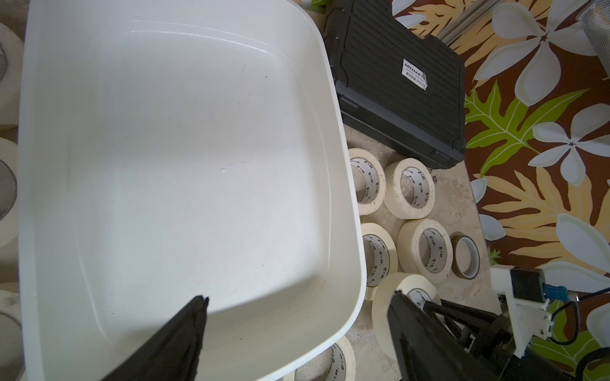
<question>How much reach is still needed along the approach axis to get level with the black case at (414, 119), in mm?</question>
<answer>357</answer>
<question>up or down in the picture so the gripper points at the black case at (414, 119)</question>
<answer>up</answer>
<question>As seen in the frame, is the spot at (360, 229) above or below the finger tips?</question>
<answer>above</answer>
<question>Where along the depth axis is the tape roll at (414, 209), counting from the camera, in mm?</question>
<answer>423</answer>
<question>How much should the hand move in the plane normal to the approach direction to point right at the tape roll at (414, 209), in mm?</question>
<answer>right by 221, down by 140</answer>
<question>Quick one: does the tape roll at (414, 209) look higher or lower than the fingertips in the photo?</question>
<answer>higher</answer>
